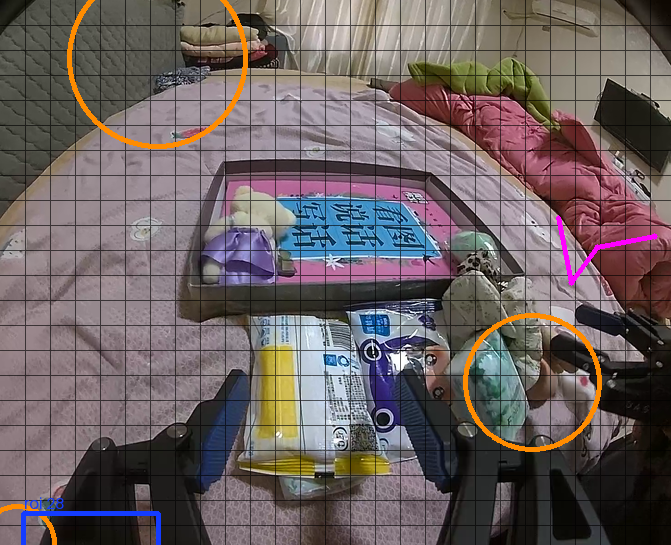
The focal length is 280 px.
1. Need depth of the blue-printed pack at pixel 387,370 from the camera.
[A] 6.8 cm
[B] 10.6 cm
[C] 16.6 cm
C
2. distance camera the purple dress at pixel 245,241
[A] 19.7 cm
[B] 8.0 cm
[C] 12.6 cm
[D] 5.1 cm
A
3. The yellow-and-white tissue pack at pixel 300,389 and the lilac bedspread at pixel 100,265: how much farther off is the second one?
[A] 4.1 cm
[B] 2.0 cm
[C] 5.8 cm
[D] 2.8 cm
C
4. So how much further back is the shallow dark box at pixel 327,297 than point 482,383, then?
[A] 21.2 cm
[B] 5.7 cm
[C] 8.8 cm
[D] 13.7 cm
B
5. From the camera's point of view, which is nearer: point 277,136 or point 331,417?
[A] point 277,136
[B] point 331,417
B
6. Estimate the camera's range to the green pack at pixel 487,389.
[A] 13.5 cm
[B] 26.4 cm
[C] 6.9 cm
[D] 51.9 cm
A
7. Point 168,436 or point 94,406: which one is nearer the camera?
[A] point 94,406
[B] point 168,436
B
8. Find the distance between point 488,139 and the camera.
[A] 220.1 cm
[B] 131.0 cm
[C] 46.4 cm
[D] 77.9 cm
D
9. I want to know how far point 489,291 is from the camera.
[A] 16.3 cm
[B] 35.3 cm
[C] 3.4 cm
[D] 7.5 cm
A
